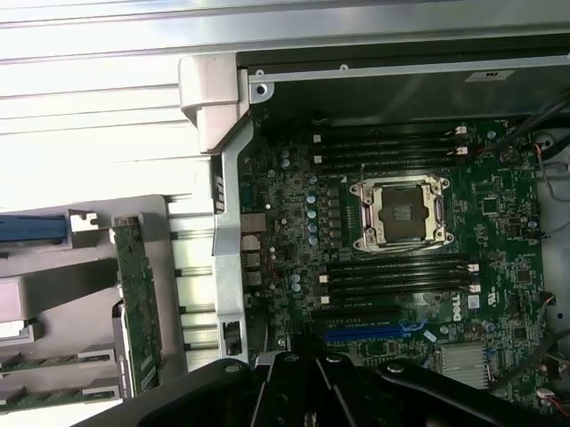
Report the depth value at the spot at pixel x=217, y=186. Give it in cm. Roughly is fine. 22cm
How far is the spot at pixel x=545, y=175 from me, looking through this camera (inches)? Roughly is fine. 13in
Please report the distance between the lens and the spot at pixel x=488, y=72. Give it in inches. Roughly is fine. 10in
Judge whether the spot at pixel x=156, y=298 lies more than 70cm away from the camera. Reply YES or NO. NO
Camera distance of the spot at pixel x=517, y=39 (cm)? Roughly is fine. 24cm
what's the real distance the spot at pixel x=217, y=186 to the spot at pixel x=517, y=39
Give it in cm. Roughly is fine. 23cm
